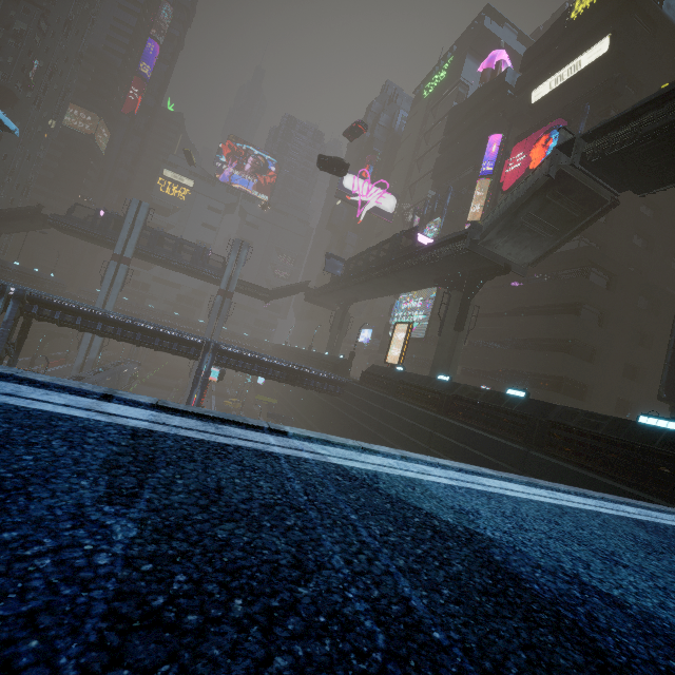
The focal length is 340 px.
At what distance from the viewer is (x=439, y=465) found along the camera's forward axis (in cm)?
483

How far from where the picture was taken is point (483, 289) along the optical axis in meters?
36.7

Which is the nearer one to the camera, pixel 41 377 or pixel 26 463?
pixel 26 463

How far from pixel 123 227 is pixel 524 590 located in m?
55.6

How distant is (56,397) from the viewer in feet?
9.61

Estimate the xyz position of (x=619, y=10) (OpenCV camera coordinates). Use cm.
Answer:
(2500, -2902, 2991)

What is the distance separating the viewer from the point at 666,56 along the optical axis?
30.6 metres

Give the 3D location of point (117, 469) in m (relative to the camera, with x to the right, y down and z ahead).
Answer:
(-1.29, 0.77, 1.97)

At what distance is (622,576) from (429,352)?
39497 millimetres

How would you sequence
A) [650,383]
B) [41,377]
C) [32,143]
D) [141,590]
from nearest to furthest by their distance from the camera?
[141,590] < [41,377] < [650,383] < [32,143]

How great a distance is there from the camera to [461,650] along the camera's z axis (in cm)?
134

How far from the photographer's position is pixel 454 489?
369 cm

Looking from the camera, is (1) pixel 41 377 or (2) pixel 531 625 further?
(1) pixel 41 377

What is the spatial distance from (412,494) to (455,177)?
5452 centimetres

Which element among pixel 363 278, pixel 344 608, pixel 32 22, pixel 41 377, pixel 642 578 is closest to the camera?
pixel 344 608

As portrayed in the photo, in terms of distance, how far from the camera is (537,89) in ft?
116

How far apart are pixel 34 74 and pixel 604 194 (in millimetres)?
88288

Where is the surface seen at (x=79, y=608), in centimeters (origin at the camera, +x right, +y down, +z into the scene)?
(-80, 84, 105)

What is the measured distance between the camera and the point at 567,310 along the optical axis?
88.9 feet

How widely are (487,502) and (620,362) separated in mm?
31805

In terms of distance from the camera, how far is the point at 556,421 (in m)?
13.7

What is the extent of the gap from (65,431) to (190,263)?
5278 cm
